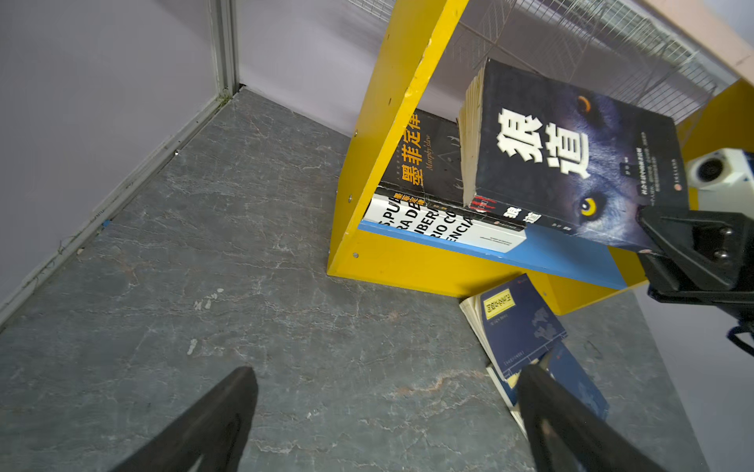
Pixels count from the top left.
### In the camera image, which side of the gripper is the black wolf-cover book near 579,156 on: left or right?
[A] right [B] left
[A] right

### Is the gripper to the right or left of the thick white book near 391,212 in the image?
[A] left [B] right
[A] left

